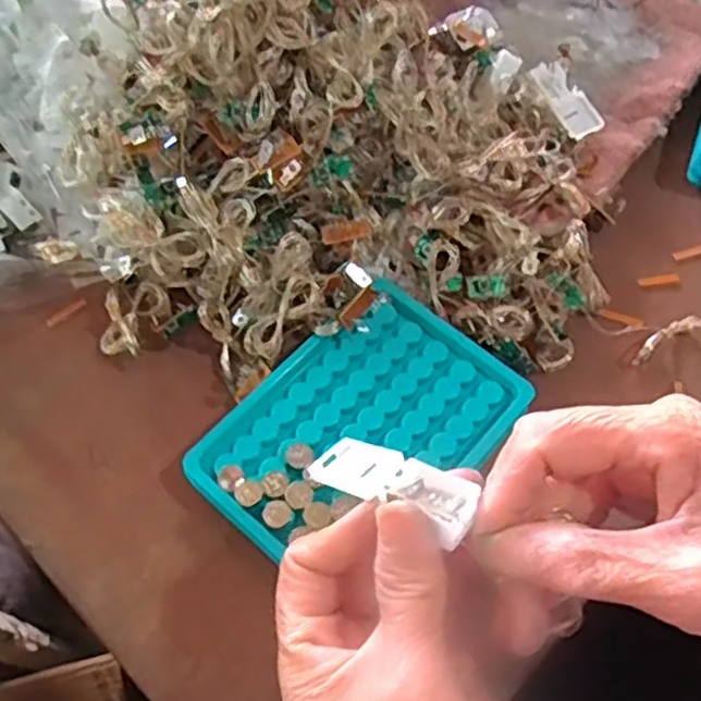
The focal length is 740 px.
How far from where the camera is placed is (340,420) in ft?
1.089

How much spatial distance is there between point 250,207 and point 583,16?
26.8 cm

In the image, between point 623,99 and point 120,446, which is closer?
point 120,446

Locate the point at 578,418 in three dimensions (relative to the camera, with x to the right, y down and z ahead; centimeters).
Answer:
(6.4, 1.9, 21.0)

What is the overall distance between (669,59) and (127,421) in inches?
15.18

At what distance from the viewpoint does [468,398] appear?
336 mm

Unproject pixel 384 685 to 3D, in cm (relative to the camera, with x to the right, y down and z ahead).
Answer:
(0.9, 8.9, 19.7)

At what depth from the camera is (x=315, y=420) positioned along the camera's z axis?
0.333 m

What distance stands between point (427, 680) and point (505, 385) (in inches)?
6.58

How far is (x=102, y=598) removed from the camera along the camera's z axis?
31.6 centimetres

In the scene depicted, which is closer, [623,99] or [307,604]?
[307,604]

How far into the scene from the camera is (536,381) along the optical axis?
357mm

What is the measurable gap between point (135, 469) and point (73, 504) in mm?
31

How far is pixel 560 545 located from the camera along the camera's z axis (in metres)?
0.205

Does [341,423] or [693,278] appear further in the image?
[693,278]

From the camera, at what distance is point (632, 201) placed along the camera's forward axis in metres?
0.415

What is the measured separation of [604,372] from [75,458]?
25.6cm

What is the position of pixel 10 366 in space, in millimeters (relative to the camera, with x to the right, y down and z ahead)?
(-170, 8, 371)

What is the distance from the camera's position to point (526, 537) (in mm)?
214

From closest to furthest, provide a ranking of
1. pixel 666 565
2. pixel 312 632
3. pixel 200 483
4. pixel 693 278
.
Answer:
pixel 666 565
pixel 312 632
pixel 200 483
pixel 693 278

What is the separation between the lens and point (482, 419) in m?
0.332

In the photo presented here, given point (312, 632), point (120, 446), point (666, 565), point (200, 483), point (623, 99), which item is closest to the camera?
point (666, 565)

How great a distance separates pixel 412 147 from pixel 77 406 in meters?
0.204
